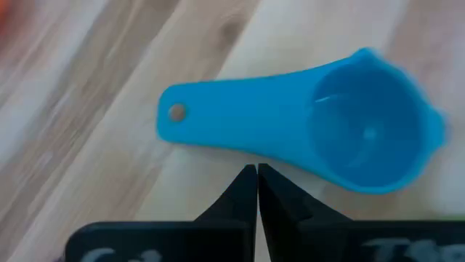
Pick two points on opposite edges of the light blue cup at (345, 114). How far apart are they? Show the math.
True span: about 12.2 cm
Endpoints: (215, 80), (443, 141)
Span in the image = sqrt((443 - 215)^2 + (141 - 80)^2) = 236 px
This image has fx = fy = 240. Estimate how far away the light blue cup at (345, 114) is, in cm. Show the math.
Depth = focal length * true span / span in the image = 240 * 12.2 / 236 = 12.4 cm
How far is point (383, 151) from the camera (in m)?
0.124
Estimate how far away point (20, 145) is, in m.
0.127
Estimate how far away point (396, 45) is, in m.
0.157
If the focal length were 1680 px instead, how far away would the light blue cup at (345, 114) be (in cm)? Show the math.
Depth = focal length * true span / span in the image = 1680 * 12.2 / 236 = 86.8 cm
